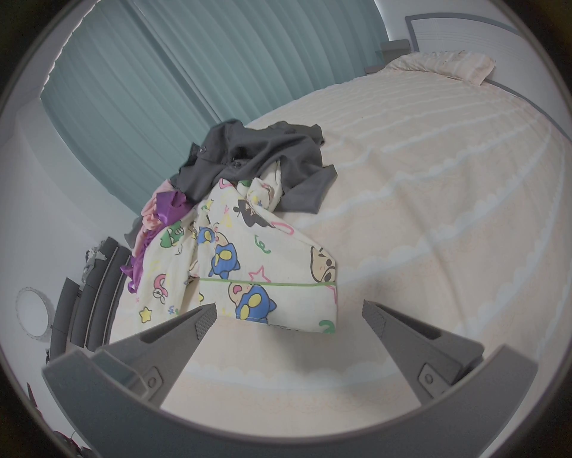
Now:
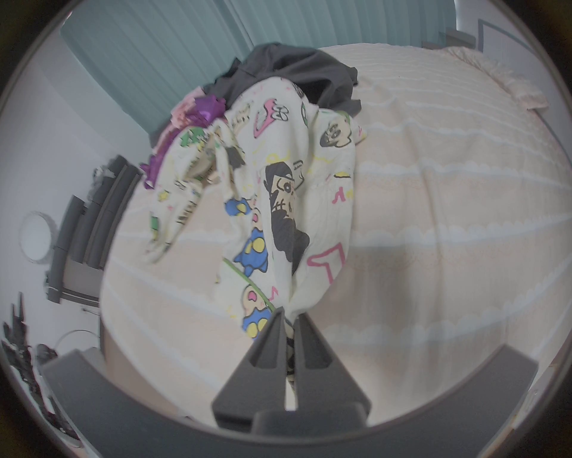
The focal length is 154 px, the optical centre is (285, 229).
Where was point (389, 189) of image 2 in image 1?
[401, 291]
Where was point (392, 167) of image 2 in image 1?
[397, 255]
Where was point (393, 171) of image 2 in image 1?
[399, 261]
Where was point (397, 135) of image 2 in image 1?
[389, 201]
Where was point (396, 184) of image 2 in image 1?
[407, 280]
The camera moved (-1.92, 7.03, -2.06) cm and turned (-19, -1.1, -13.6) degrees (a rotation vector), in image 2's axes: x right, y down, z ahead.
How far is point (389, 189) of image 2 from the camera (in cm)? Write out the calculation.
In image 1: (401, 291)
Lens distortion: too large to triangulate
Estimated depth ≈ 12.6 cm
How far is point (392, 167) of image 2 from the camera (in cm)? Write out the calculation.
In image 1: (397, 255)
Lens distortion: too large to triangulate
Estimated depth ≈ 13.3 cm
